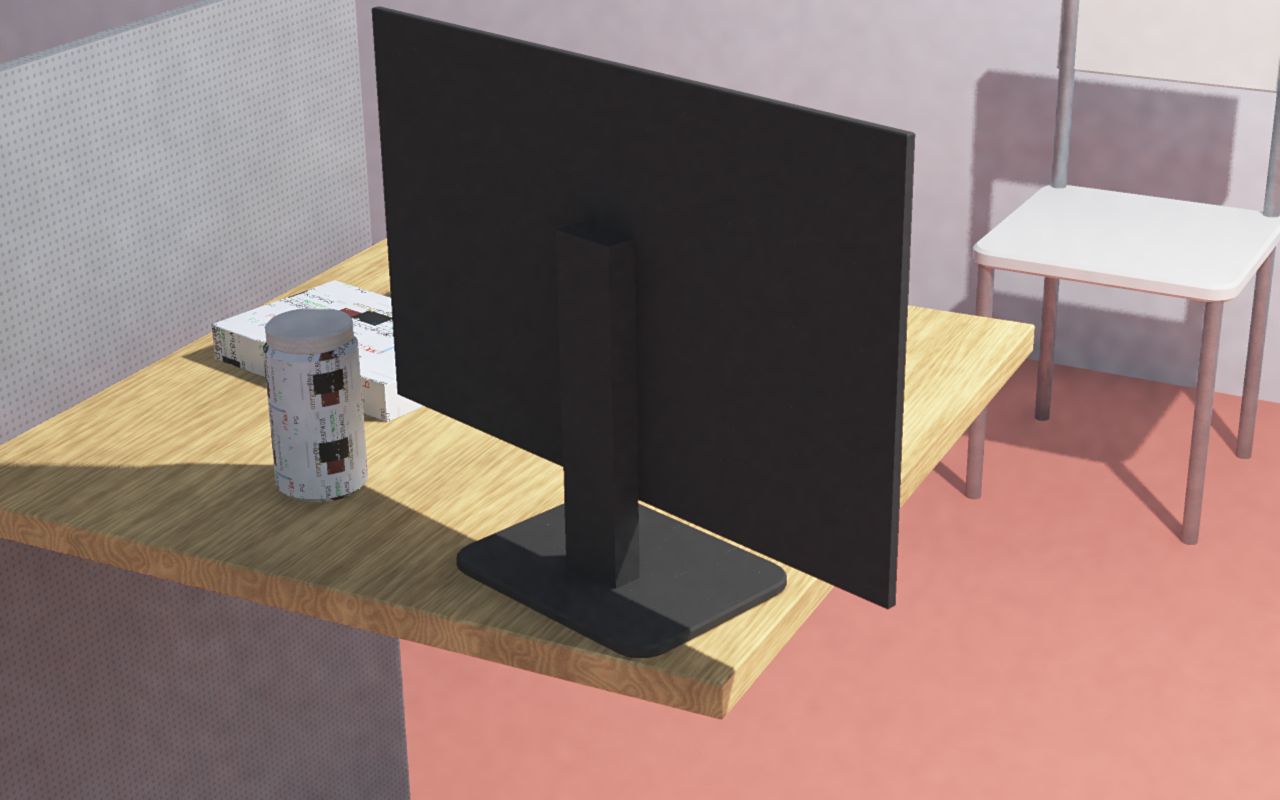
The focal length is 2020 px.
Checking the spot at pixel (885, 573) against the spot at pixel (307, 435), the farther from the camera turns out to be the spot at pixel (307, 435).
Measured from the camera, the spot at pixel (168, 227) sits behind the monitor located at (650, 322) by 0.60 m.
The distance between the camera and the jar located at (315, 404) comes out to 1.63 m.
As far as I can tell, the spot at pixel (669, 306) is 1.41 m from the camera.
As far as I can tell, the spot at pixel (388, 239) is 1.64 m from the camera.
